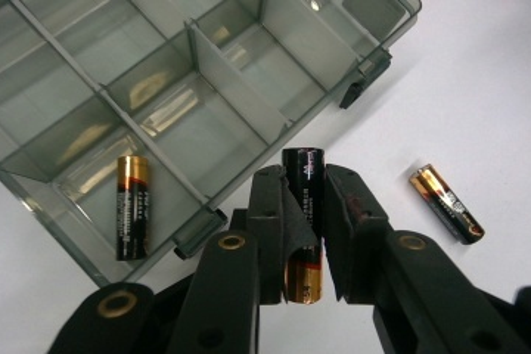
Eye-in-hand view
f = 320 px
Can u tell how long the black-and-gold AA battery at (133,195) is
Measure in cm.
4.8 cm

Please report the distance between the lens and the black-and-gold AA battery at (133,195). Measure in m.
0.149 m

